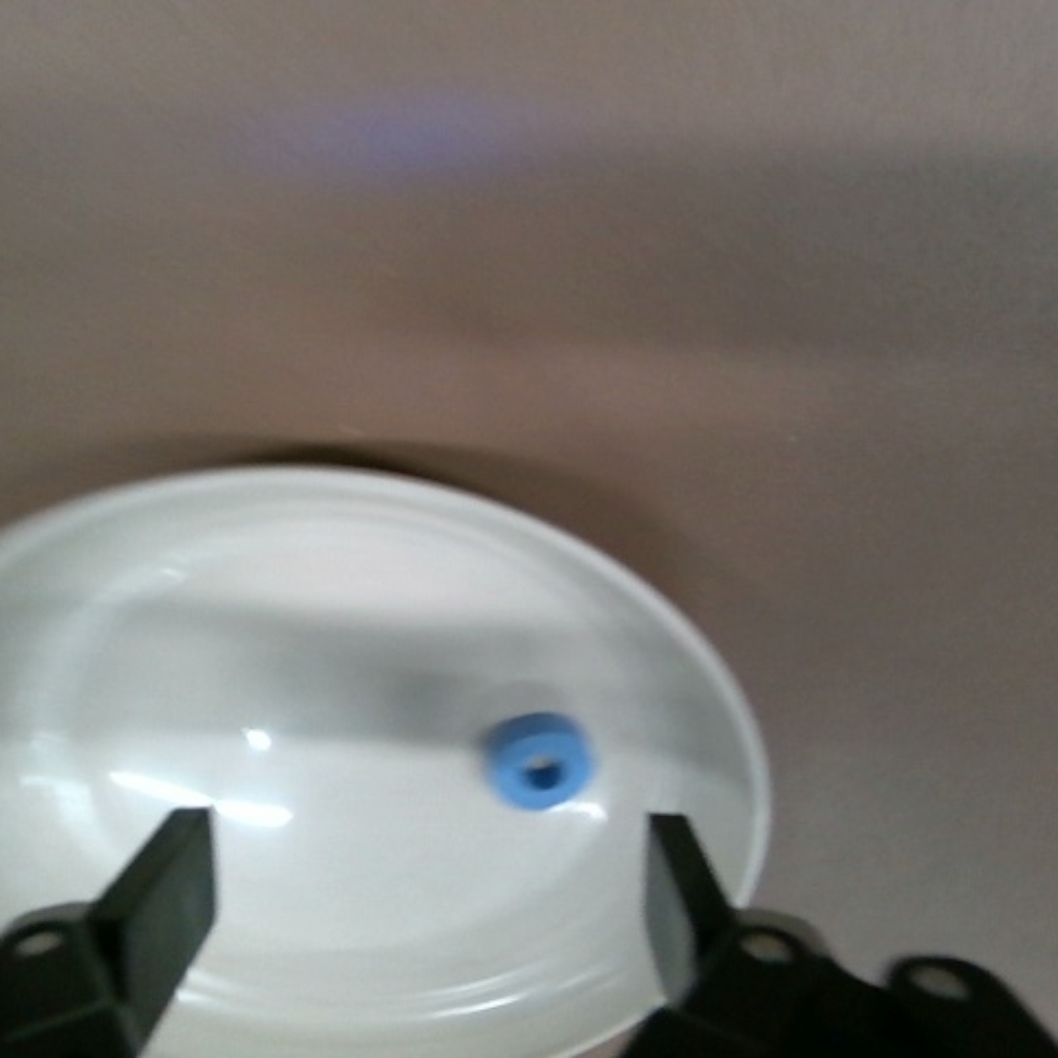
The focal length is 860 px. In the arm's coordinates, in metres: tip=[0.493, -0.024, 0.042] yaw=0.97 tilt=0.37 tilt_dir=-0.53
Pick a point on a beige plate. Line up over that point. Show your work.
Beige plate: at (292, 640)
Where the gripper would land: (439, 703)
Gap right in the picture ~ -0.032 m
Gap up in the picture ~ 0.020 m
Picture right, in the arm's axes = (cos(yaw), sin(yaw)) = (cos(0.97), sin(0.97)) = (0.565, 0.825)
Picture up, in the arm's axes = (-sin(yaw), cos(yaw)) = (-0.825, 0.565)
Move = gap right * picture right + gap up * picture up = -0.032 * (0.565, 0.825) + 0.020 * (-0.825, 0.565) = (-0.035, -0.015) m
New position = tip + move = (0.493, -0.024) + (-0.035, -0.015) = (0.458, -0.039) m
Length of the move = sqrt((-0.035)**2 + (-0.015)**2) = 0.038 m
Lined up before moving (within 0.02 m)? 0.038 >= 0.02, so no
